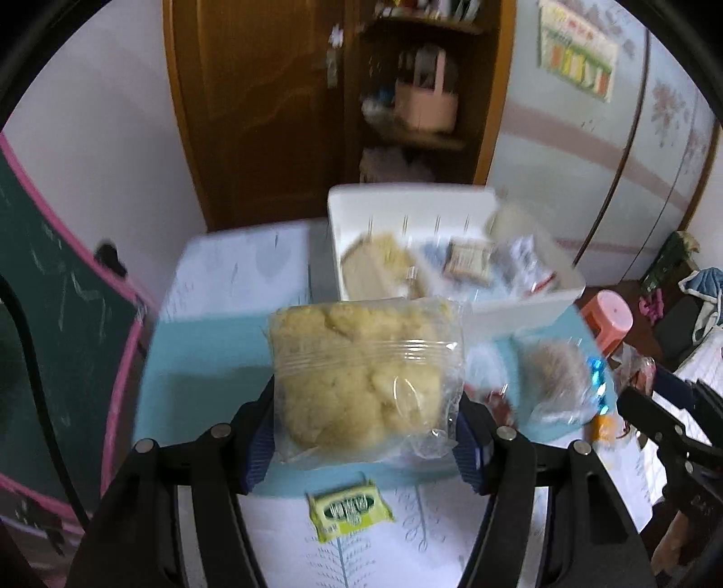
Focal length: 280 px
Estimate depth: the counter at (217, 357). 12.1 in
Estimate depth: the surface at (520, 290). 13.4 in
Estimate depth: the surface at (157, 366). 11.4 in
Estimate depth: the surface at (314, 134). 46.2 in
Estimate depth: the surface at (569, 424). 9.6 in
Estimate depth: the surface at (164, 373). 11.2 in
